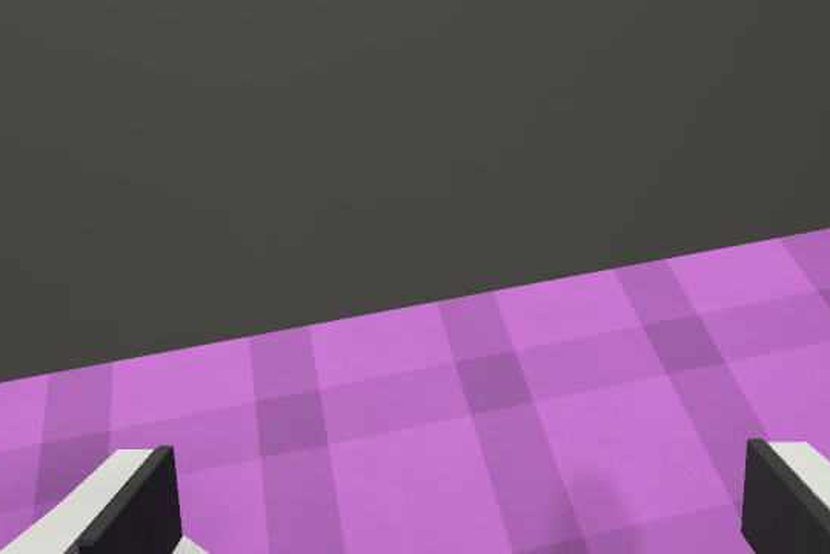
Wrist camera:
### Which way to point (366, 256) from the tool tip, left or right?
left

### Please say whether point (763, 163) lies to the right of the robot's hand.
yes

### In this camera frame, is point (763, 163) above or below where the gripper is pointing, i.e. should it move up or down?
up

